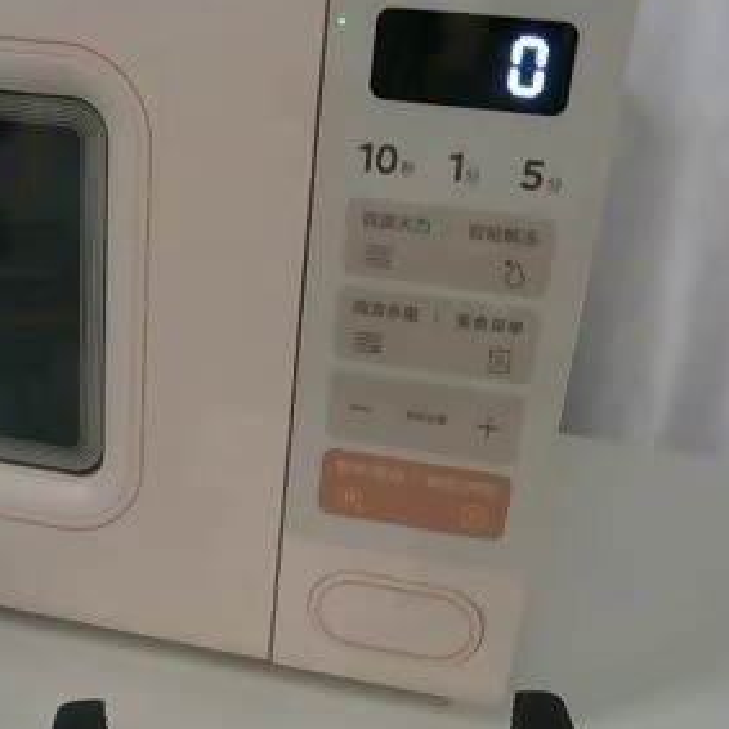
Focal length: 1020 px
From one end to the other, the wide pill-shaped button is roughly six centimetres.
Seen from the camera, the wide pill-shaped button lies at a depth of thirty-four centimetres.
